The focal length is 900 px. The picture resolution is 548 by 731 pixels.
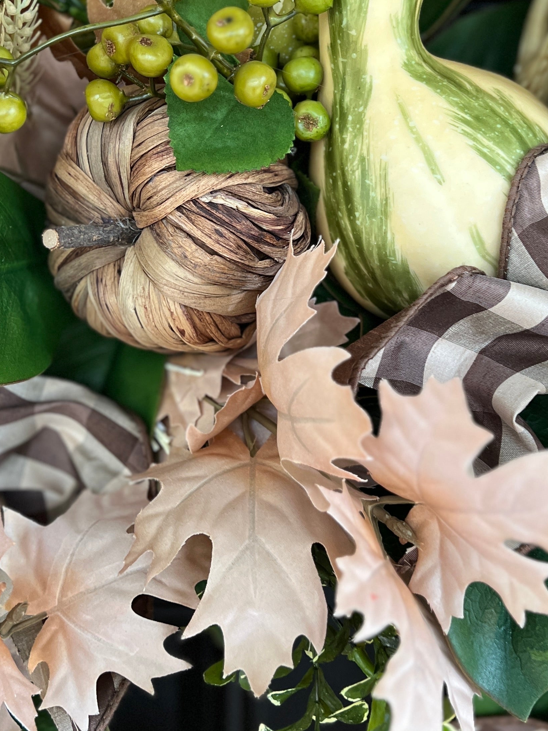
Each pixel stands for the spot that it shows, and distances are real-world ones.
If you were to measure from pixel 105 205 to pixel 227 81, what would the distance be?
9 centimetres

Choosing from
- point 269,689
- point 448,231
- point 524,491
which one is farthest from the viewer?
point 269,689

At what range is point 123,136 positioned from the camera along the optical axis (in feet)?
1.50

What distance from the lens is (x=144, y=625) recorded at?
0.48m

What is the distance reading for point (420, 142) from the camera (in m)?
0.44

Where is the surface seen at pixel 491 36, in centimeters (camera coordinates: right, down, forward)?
(16, -24, 65)

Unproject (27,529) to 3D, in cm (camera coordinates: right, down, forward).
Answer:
(-14, 9, 50)

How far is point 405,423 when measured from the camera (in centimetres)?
37

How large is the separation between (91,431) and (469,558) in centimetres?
26

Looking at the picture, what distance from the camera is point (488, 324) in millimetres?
428

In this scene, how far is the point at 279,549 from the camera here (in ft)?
1.44

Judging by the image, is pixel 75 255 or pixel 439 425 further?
pixel 75 255

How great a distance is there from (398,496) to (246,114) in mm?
200

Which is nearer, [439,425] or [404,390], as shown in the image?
[439,425]

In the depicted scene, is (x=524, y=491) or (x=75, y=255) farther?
(x=75, y=255)

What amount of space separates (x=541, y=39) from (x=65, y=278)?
358 mm

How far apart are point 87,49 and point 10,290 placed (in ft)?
0.53

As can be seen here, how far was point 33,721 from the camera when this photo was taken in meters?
0.48

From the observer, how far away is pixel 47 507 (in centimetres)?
57

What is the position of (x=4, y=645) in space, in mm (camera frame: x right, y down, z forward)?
(-137, 142, 465)

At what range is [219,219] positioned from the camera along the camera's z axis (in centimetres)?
44

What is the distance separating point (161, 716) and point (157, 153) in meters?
0.49

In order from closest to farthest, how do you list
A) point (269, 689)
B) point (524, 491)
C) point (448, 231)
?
point (524, 491) → point (448, 231) → point (269, 689)
